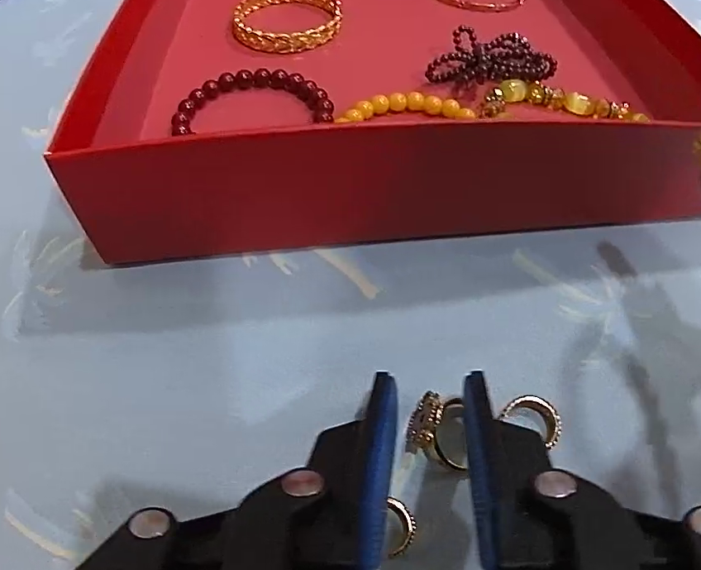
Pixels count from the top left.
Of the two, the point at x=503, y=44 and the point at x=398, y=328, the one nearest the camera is the point at x=398, y=328.
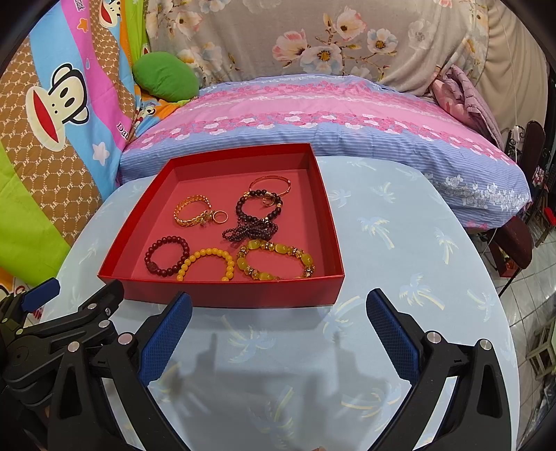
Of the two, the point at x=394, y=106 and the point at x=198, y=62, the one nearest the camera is the point at x=394, y=106.
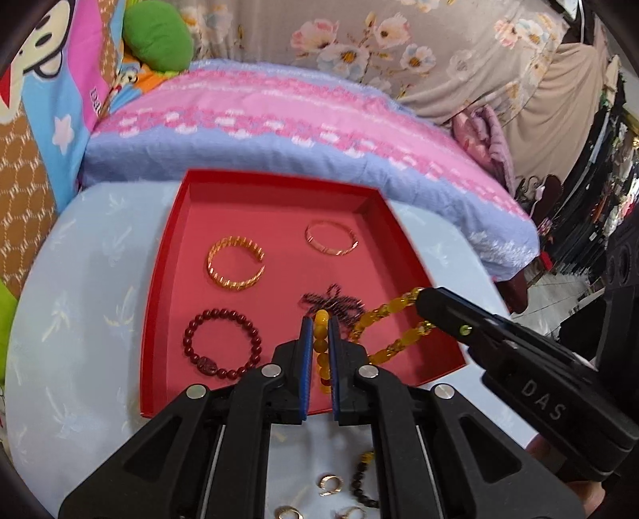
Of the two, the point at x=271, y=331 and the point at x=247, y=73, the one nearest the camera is the point at x=271, y=331.
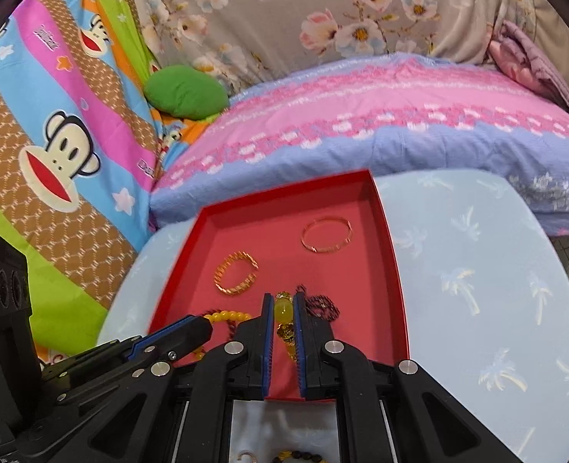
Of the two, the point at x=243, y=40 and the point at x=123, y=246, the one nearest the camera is the point at x=123, y=246.
